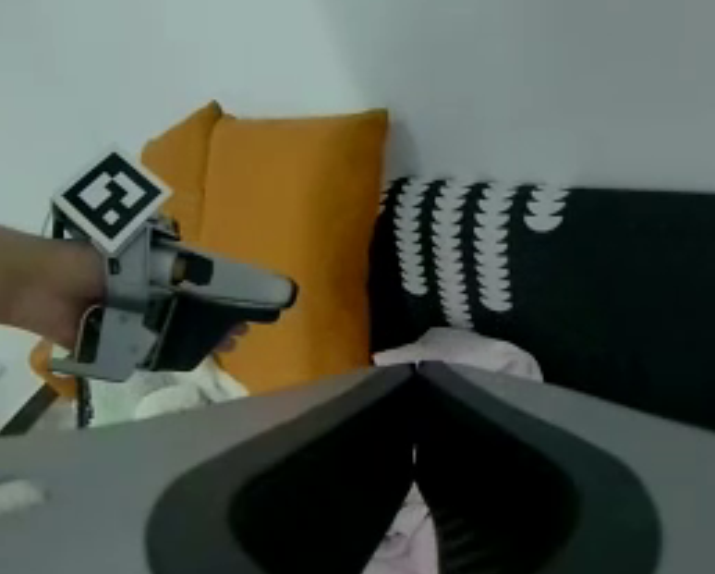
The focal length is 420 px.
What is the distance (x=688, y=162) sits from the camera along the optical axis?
0.322 metres

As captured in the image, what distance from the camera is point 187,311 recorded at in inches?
13.20

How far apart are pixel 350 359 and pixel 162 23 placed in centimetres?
71.7

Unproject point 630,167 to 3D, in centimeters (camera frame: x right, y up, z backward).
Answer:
(28.6, 11.3, -36.9)

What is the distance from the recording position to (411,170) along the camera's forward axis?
0.574 metres

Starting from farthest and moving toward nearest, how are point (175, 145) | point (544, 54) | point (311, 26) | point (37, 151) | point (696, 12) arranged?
point (37, 151) → point (175, 145) → point (311, 26) → point (544, 54) → point (696, 12)

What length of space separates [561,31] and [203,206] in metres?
0.705

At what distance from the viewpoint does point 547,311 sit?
1.643 ft

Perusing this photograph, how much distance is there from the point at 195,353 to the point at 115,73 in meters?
1.015

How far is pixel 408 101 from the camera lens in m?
0.488

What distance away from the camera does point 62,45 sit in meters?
1.116

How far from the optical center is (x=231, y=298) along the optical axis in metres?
0.338

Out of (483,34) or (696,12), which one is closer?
(696,12)

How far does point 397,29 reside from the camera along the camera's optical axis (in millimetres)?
416

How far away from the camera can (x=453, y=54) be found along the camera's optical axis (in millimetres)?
399

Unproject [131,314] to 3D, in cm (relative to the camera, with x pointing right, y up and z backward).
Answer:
(-16.4, -2.6, -30.3)

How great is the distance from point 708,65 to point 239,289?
1.447 feet

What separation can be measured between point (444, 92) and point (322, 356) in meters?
0.413

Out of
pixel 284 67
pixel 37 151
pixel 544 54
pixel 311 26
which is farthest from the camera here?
pixel 37 151

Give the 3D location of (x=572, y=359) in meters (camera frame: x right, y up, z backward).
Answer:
(0.272, -0.105, -0.513)

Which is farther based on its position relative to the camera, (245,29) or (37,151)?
(37,151)

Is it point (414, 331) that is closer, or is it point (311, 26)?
point (311, 26)

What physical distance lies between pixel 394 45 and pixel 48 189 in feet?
6.116
